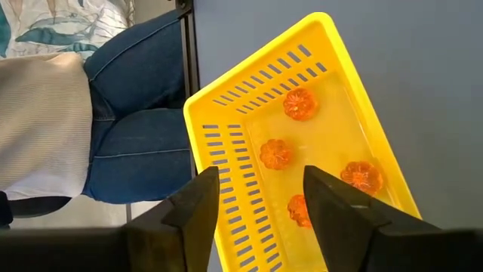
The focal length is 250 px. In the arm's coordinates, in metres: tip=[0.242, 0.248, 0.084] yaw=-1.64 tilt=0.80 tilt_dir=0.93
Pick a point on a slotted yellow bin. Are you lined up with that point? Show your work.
Slotted yellow bin: at (249, 188)
Where the gripper would land, going straight down: (332, 166)
Gap right in the picture ≈ -0.059 m
Gap up in the picture ≈ -0.019 m
Picture right, in the arm's axes = (cos(yaw), sin(yaw)) = (cos(-1.64), sin(-1.64)) = (-0.069, -0.998)
Picture up, in the arm's axes = (-sin(yaw), cos(yaw)) = (0.998, -0.069)
Move = gap right * picture right + gap up * picture up = -0.059 * (-0.069, -0.998) + (-0.019) * (0.998, -0.069) = (-0.015, 0.060) m
Target = tip + move = (0.242, 0.248) + (-0.015, 0.060) = (0.227, 0.308) m
Length of the move = sqrt((-0.015)^2 + 0.060^2) = 0.062 m
Lined up (within 0.02 m)? 0.062 >= 0.02, so no
